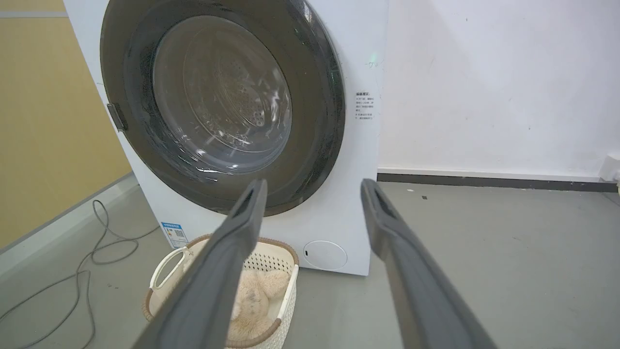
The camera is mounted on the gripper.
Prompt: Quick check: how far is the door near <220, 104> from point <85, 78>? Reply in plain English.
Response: Around 846 mm.

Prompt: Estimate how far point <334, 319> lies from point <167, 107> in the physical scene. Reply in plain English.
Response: ~608 mm

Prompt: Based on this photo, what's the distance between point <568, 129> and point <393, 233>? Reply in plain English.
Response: I get 1123 mm.

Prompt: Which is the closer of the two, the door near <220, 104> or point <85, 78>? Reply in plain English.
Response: That's the door near <220, 104>.

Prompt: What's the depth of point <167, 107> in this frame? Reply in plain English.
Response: The depth is 506 mm.

